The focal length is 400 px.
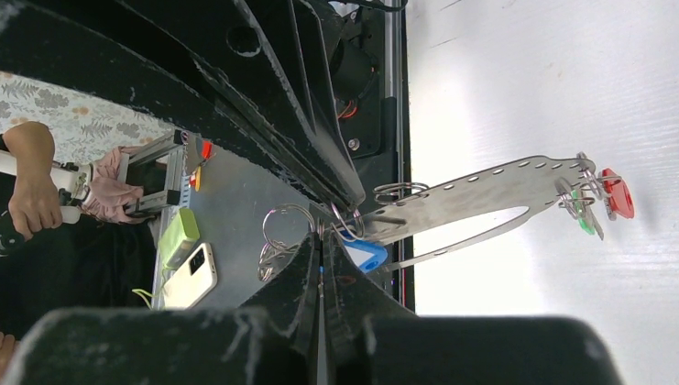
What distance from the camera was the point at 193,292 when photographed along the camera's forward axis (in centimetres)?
64.9

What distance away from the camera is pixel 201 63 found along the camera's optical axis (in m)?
0.103

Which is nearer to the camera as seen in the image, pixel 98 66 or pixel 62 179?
pixel 98 66

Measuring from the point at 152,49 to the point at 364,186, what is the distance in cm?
36.4

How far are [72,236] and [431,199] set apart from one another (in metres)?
1.023

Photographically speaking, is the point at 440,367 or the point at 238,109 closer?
the point at 440,367

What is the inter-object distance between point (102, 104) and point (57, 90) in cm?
22.2

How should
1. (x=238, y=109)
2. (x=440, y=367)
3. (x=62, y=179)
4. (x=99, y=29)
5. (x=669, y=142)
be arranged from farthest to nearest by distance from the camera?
(x=62, y=179), (x=669, y=142), (x=238, y=109), (x=99, y=29), (x=440, y=367)

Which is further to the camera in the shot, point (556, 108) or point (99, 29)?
point (556, 108)

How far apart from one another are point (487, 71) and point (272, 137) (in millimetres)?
311

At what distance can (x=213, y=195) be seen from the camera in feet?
2.218

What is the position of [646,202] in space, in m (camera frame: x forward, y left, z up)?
(0.278, -0.211, -0.007)

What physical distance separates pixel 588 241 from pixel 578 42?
16.1 cm

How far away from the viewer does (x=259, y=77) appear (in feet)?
0.358

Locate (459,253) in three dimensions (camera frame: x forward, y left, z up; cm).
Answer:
(36.2, -10.8, -5.5)

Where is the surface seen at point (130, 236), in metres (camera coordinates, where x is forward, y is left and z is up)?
(0.971, 0.526, -0.112)

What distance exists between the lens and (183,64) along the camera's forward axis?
103 mm

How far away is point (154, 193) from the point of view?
2.651ft

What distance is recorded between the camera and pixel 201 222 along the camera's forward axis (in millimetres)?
693

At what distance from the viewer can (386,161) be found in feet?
1.427

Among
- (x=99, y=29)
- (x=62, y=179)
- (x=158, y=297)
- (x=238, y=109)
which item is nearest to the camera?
(x=99, y=29)

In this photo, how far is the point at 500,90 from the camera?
363 millimetres
